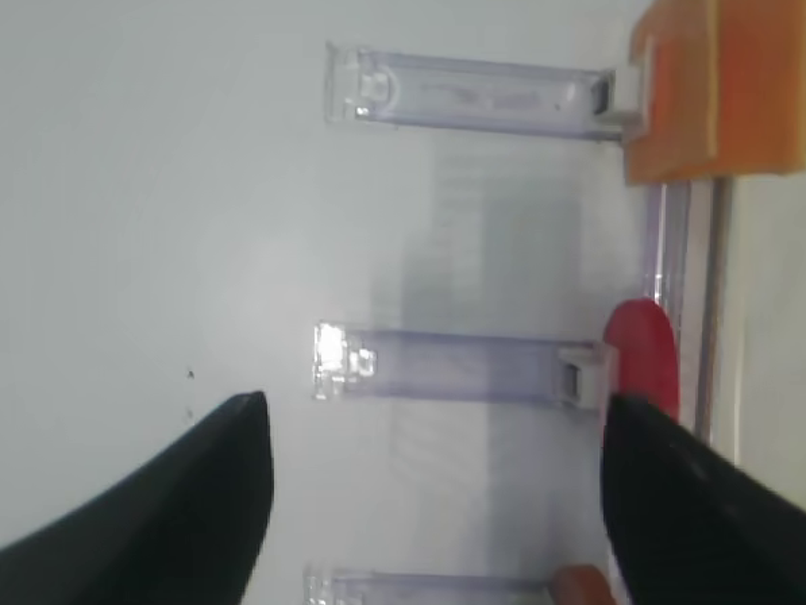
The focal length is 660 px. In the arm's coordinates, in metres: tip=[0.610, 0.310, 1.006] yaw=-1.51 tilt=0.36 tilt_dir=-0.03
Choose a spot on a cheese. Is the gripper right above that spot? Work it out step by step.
Cheese: at (722, 73)
Spot straight below the gripper: (417, 313)
Offset right in the image ≈ 0.114 m
Offset up in the image ≈ 0.098 m
Image right, in the arm's axes = (cos(yaw), sin(yaw)) = (cos(-1.51), sin(-1.51)) = (0.061, -0.998)
Image up, in the arm's axes = (-sin(yaw), cos(yaw)) = (0.998, 0.061)
Move = offset right × image right + offset up × image up = 0.114 × (0.061, -0.998) + 0.098 × (0.998, 0.061) = (0.105, -0.108) m
Target = tip + move = (0.610, 0.310) + (0.105, -0.108) = (0.715, 0.202) m
Length of the move = √(0.105² + (-0.108)²) = 0.151 m
Lined up (within 0.02 m)? 0.151 ≥ 0.02, so no
